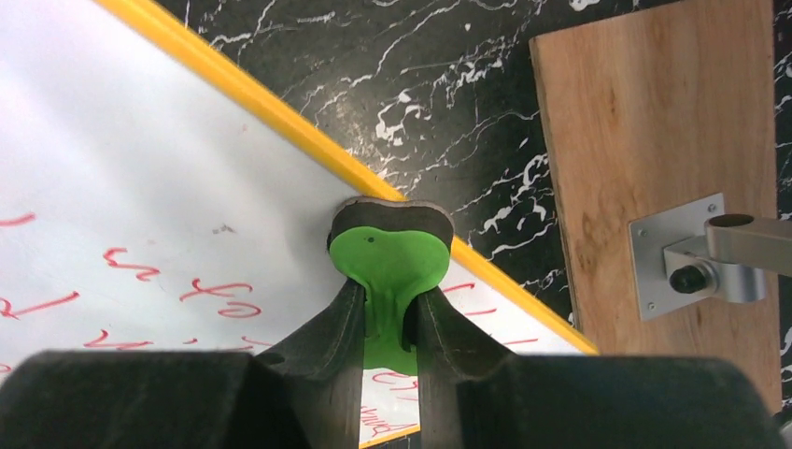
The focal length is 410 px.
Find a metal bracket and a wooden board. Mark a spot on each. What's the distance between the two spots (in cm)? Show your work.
Metal bracket: at (671, 261), depth ≈ 36.0 cm
Wooden board: at (656, 75), depth ≈ 33.7 cm
Difference across the image ≈ 16.1 cm
Depth difference = 36.0 - 33.7 = 2.3 cm
Total distance = sqrt(difference across the image^2 + depth difference^2) = sqrt(16.1^2 + 2.3^2) = 16.3 cm
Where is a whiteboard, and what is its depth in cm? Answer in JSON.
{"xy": [169, 206], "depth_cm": 12.7}
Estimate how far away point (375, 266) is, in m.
0.12
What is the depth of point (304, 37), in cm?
29.2
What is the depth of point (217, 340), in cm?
18.9
